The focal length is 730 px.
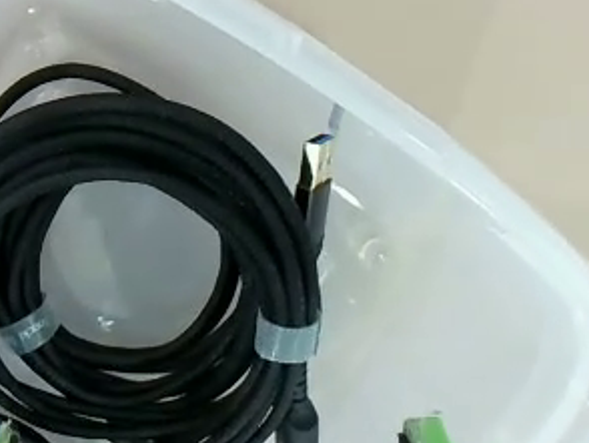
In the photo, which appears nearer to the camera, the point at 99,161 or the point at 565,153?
the point at 99,161

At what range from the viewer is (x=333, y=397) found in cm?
28.7

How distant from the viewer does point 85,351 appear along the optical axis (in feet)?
0.741

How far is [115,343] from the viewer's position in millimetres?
247

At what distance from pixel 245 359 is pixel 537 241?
0.362ft

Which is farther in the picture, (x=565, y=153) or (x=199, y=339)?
(x=565, y=153)

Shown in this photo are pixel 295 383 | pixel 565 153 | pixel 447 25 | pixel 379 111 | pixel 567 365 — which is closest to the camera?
pixel 379 111

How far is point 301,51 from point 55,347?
14.2 cm

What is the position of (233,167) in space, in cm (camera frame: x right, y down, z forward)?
(-1.6, -1.4, 19.0)

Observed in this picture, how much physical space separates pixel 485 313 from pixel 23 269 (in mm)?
179

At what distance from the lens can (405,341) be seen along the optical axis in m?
0.285

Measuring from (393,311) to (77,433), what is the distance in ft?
0.424

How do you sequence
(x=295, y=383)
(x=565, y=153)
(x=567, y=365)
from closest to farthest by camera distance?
1. (x=567, y=365)
2. (x=295, y=383)
3. (x=565, y=153)

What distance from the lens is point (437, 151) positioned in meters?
0.135

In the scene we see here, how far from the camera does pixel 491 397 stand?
0.302m

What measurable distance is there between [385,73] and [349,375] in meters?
0.119

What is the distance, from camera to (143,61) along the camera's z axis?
0.218 meters

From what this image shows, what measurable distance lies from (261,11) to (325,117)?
121mm

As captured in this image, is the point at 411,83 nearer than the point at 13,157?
No

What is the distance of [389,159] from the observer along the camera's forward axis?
0.259m

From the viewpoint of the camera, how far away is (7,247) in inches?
8.19

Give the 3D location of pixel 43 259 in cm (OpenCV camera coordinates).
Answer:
(-8.4, 1.2, 23.4)

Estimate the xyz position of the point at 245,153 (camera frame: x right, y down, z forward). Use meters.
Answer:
(-0.013, -0.018, 0.190)
